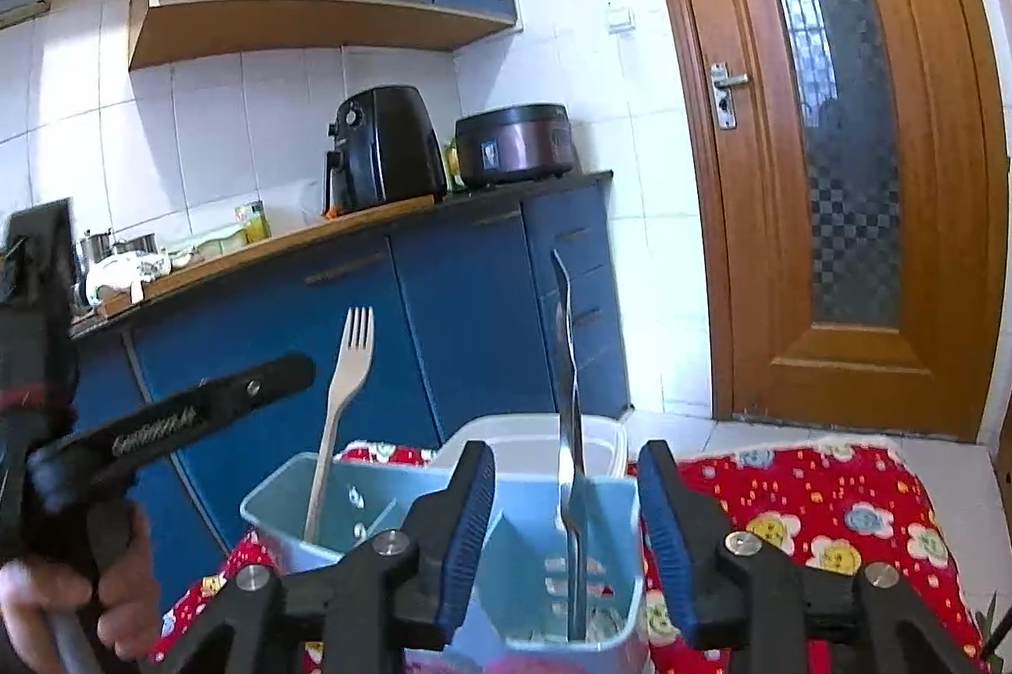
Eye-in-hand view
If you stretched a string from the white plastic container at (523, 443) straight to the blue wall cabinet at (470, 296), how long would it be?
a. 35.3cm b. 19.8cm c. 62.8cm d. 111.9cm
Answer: c. 62.8cm
